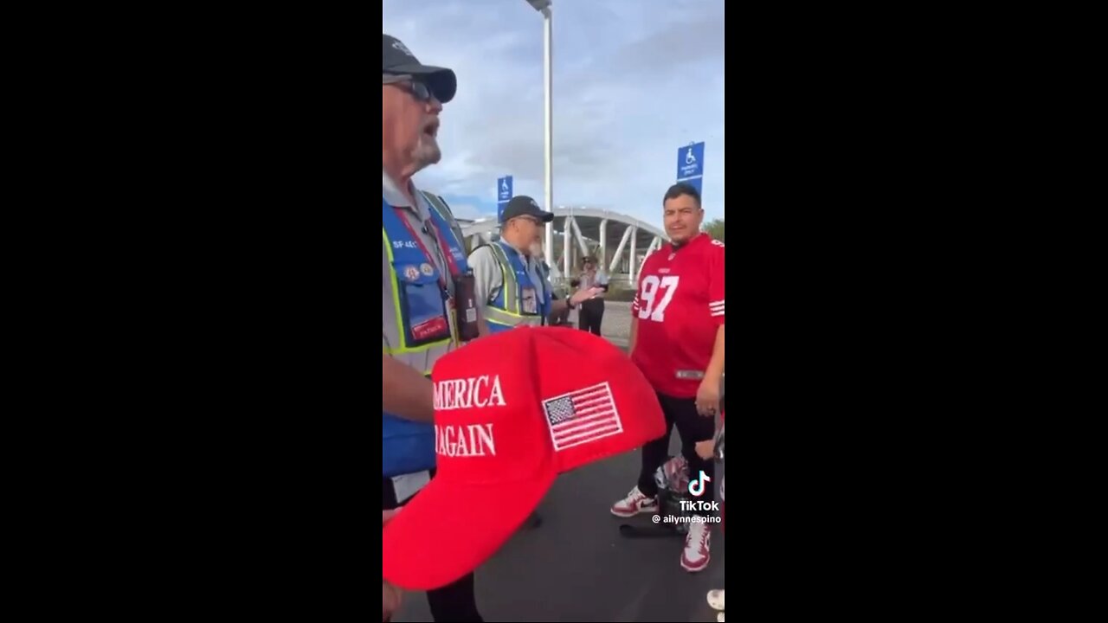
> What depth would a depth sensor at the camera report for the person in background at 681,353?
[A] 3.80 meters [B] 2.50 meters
[B]
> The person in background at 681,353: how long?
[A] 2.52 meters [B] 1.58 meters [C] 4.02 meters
[B]
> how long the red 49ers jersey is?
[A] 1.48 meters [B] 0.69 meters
[B]
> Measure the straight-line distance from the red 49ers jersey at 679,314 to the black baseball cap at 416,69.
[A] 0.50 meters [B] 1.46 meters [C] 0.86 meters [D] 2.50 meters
[B]
